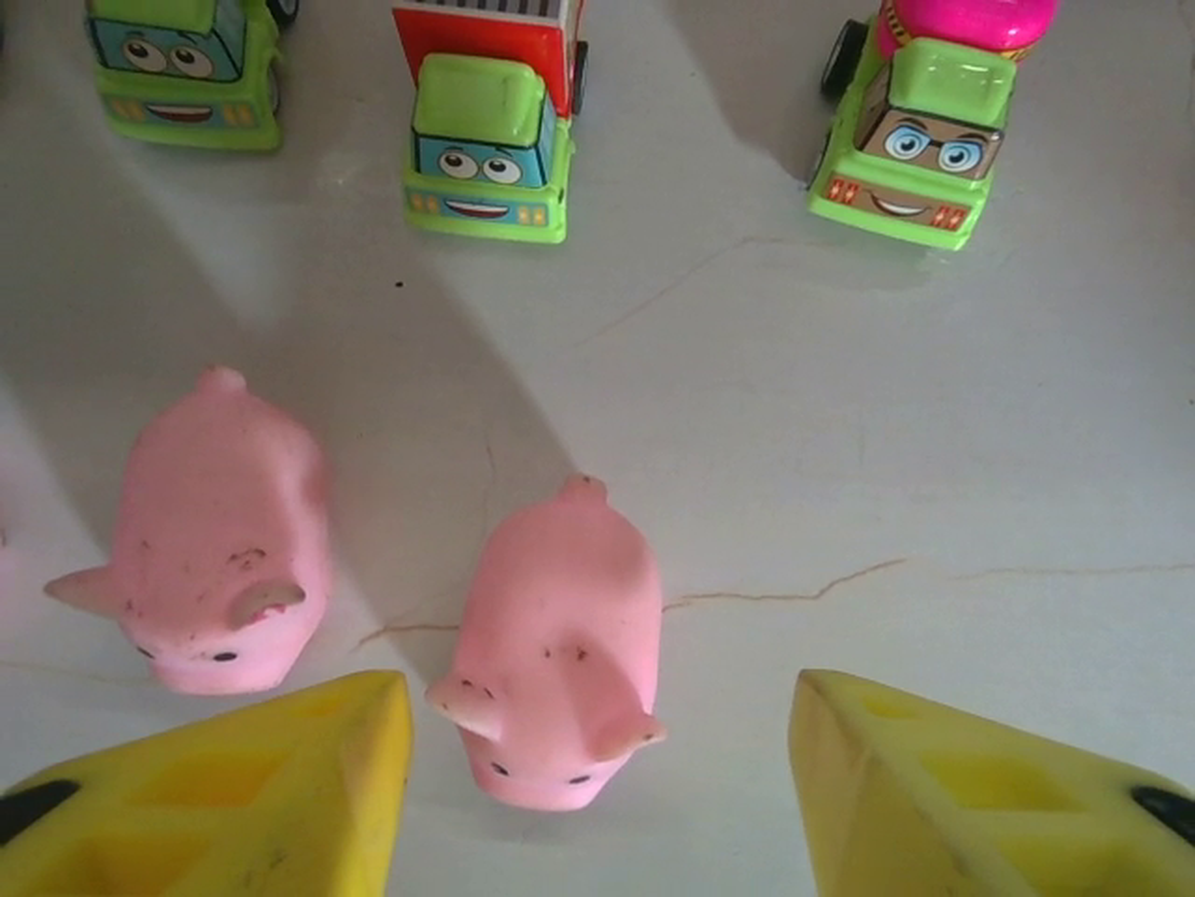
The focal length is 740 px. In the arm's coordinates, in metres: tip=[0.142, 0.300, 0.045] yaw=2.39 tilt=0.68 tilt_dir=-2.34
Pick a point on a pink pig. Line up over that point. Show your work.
Pink pig: at (557, 647)
Going straight down, the gripper lands at: (603, 703)
Error right in the picture ≈ -0.006 m
Error up in the picture ≈ 0.007 m
Picture right, in the arm's axes = (cos(yaw), sin(yaw)) = (cos(2.39), sin(2.39)) = (-0.731, 0.683)
Picture up, in the arm's axes = (-sin(yaw), cos(yaw)) = (-0.683, -0.731)
Move = error right × picture right + error up × picture up = -0.006 × (-0.731, 0.683) + 0.007 × (-0.683, -0.731) = (0.000, -0.009) m
New position = tip + move = (0.142, 0.300) + (0.000, -0.009) = (0.142, 0.291) m
Distance to move = √(0.000² + (-0.009)²) = 0.009 m
Lined up before moving (within 0.02 m)? 0.009 < 0.02, so yes
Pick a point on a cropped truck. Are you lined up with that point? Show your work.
Cropped truck: at (187, 66)
Going straight down, the gripper lands at: (603, 703)
Error right in the picture ≈ -0.071 m
Error up in the picture ≈ 0.101 m
Picture right, in the arm's axes = (cos(yaw), sin(yaw)) = (cos(2.39), sin(2.39)) = (-0.731, 0.683)
Picture up, in the arm's axes = (-sin(yaw), cos(yaw)) = (-0.683, -0.731)
Move = error right × picture right + error up × picture up = -0.071 × (-0.731, 0.683) + 0.101 × (-0.683, -0.731) = (-0.017, -0.122) m
New position = tip + move = (0.142, 0.300) + (-0.017, -0.122) = (0.125, 0.178) m
Distance to move = √((-0.017)² + (-0.122)²) = 0.123 m
Lined up (within 0.02 m)? 0.123 ≥ 0.02, so no
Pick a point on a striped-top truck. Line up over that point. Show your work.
Striped-top truck: at (482, 141)
Going straight down, the gripper lands at: (603, 703)
Error right in the picture ≈ -0.020 m
Error up in the picture ≈ 0.084 m
Picture right, in the arm's axes = (cos(yaw), sin(yaw)) = (cos(2.39), sin(2.39)) = (-0.731, 0.683)
Picture up, in the arm's axes = (-sin(yaw), cos(yaw)) = (-0.683, -0.731)
Move = error right × picture right + error up × picture up = -0.020 × (-0.731, 0.683) + 0.084 × (-0.683, -0.731) = (-0.043, -0.075) m
New position = tip + move = (0.142, 0.300) + (-0.043, -0.075) = (0.099, 0.225) m
Distance to move = √((-0.043)² + (-0.075)²) = 0.086 m
Lined up before moving (within 0.02 m)? 0.086 ≥ 0.02, so no
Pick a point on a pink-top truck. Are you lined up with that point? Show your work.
Pink-top truck: at (923, 129)
Going straight down, the gripper lands at: (603, 703)
Error right in the picture ≈ 0.050 m
Error up in the picture ≈ 0.088 m
Picture right, in the arm's axes = (cos(yaw), sin(yaw)) = (cos(2.39), sin(2.39)) = (-0.731, 0.683)
Picture up, in the arm's axes = (-sin(yaw), cos(yaw)) = (-0.683, -0.731)
Move = error right × picture right + error up × picture up = 0.050 × (-0.731, 0.683) + 0.088 × (-0.683, -0.731) = (-0.097, -0.030) m
New position = tip + move = (0.142, 0.300) + (-0.097, -0.030) = (0.045, 0.270) m
Distance to move = √((-0.097)² + (-0.030)²) = 0.102 m
Lined up (within 0.02 m)? 0.102 ≥ 0.02, so no
